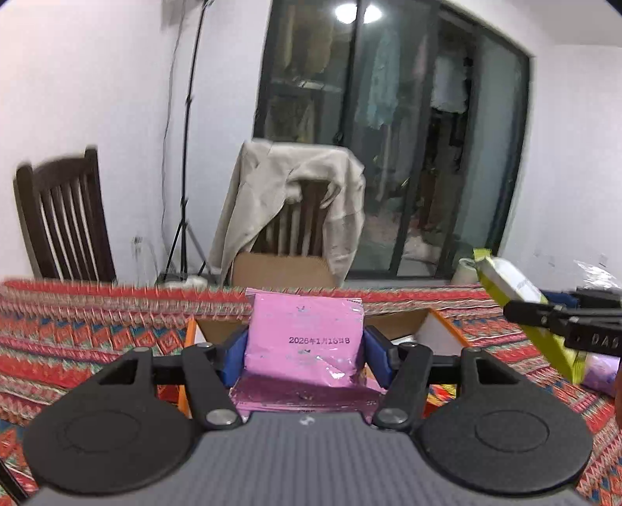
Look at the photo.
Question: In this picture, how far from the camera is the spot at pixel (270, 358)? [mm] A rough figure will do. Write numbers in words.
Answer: One hundred twenty-one millimetres

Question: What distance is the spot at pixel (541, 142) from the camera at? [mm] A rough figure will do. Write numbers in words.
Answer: One thousand nine hundred eighteen millimetres

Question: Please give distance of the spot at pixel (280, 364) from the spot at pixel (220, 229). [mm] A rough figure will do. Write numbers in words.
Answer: One thousand ninety-three millimetres

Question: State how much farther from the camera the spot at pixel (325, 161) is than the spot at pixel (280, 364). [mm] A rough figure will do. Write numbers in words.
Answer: Nine hundred seventy-three millimetres

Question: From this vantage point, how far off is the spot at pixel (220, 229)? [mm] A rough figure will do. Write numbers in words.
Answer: One thousand one hundred forty-three millimetres

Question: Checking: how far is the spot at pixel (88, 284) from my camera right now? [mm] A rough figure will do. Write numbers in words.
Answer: Four hundred twenty-seven millimetres

